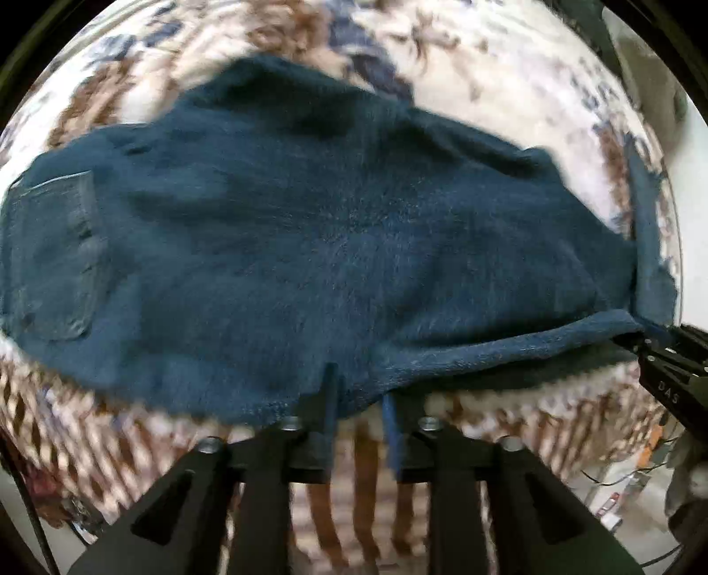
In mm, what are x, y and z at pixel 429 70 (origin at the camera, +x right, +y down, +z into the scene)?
(58, -181, 153)

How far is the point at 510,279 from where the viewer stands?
113 mm

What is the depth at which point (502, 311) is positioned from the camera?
4.32 inches

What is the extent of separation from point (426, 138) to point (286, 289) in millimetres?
106

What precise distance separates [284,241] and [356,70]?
0.477 ft

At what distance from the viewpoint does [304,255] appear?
119 millimetres

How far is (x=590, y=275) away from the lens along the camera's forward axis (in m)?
0.110

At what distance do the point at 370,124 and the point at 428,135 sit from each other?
0.103 feet

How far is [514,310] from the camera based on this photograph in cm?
10.9

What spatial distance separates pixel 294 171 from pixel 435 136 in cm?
7.7

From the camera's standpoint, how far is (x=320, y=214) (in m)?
0.122

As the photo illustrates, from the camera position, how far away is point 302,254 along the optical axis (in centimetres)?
11.9

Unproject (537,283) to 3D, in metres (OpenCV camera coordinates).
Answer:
(0.088, -0.007, 0.111)

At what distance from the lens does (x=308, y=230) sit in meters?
0.121
